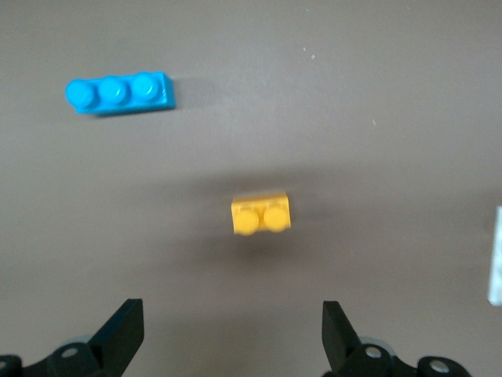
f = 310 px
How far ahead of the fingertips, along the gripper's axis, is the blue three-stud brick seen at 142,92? 142 millimetres
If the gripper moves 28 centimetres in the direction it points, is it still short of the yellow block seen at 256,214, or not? no
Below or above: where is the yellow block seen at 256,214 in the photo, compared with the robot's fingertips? above
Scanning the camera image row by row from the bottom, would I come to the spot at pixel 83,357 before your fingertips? yes
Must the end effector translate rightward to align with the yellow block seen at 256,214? yes
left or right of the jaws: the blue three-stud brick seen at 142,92 left
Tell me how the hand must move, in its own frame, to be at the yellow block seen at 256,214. right: 14 millimetres; up: 25 millimetres; forward: 163 millimetres
